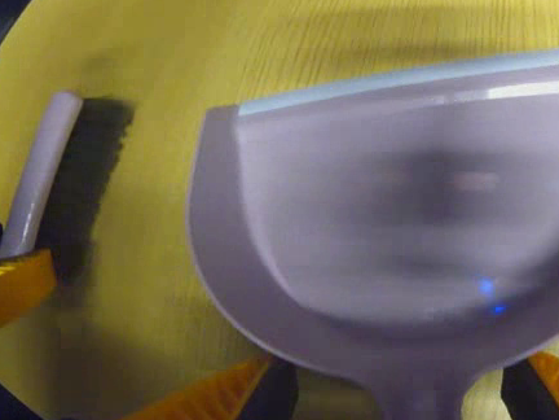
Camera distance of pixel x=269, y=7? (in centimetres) 25.8
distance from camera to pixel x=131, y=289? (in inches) 9.1
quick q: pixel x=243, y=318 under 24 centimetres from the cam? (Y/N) Y
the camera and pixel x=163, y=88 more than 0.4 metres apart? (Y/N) N
